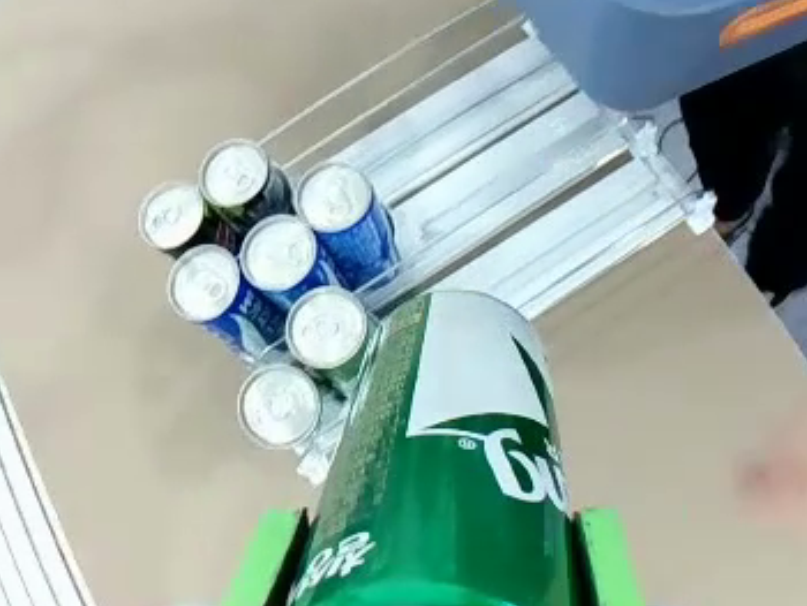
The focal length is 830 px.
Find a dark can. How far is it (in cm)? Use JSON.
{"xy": [243, 180], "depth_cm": 56.8}
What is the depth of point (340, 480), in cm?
14.2
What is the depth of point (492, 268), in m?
0.650
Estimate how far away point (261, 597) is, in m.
0.118
